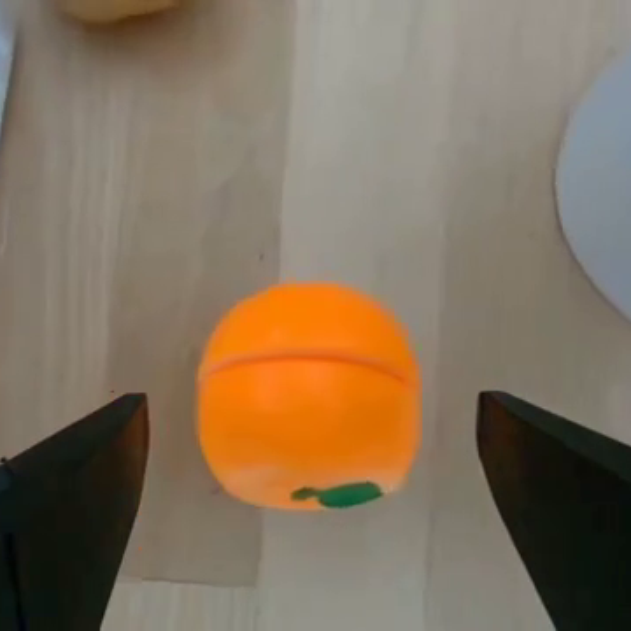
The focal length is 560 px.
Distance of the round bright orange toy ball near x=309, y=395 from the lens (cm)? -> 11.5 centimetres.
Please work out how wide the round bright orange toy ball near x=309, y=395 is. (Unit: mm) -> Around 50 millimetres, I'd say.
